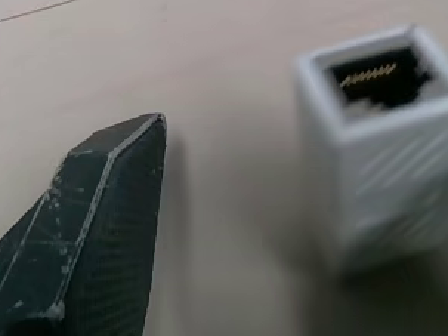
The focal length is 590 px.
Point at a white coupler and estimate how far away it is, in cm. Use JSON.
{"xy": [383, 142], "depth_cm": 7.5}
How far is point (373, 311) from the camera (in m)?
0.088
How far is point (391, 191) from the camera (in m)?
0.081
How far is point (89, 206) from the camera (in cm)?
6.7
